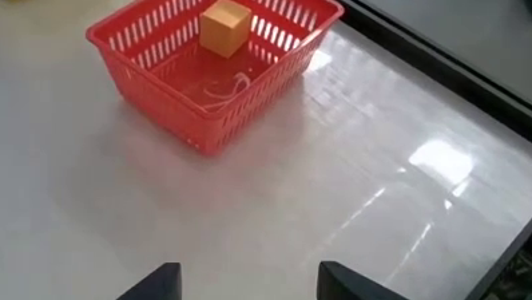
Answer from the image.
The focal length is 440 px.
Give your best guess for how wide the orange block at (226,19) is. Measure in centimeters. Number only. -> 4.1
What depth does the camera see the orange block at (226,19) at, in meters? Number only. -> 0.334
